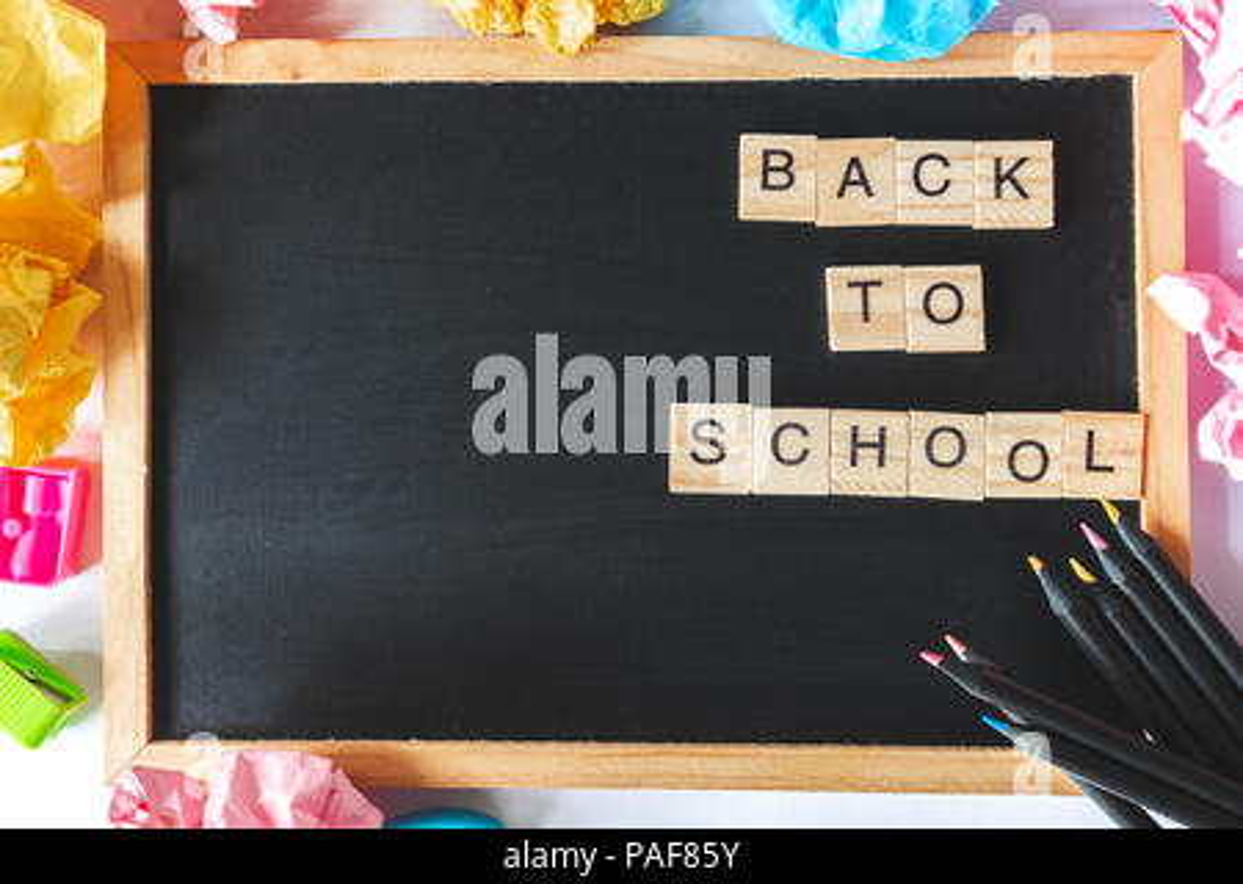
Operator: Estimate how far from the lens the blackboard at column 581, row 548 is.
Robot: About 28.2 cm from the camera.
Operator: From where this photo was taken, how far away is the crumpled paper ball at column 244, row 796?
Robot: The camera is 26.6 cm from the crumpled paper ball at column 244, row 796.
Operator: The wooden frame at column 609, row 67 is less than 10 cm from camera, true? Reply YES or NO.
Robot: NO
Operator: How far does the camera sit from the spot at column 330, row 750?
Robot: It's 28.2 cm away.
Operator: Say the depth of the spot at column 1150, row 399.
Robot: Somewhere near 27.5 cm.
